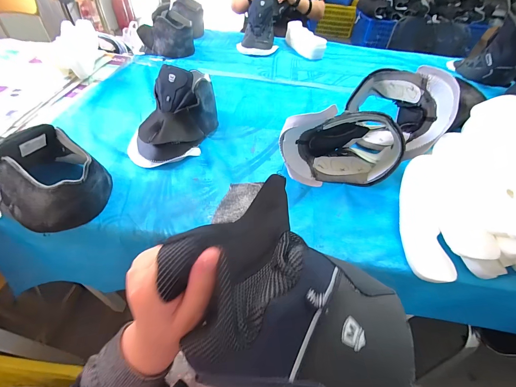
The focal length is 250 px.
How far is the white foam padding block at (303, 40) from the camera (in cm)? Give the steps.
Opposite edges: (286, 27), (323, 55)
True size ≈ 21.4 cm
Size in the image = √((323 − 286)² + (55 − 27)²) = 46 px
Depth = focal length × true size / size in the image = 250 × 21.4 / 46 = 116.3 cm
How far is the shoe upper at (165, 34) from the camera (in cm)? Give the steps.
Opposite edges: (136, 32), (193, 32)
True size ≈ 23.6 cm
Size in the image = 193 − 136 = 57 px
Depth = focal length × true size / size in the image = 250 × 23.6 / 57 = 103.5 cm
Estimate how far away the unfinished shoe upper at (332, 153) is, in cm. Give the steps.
Opposite edges: (279, 146), (404, 144)
True size ≈ 29.9 cm
Size in the image = √((404 − 279)² + (146 − 144)²) = 125 px
Depth = focal length × true size / size in the image = 250 × 29.9 / 125 = 59.8 cm
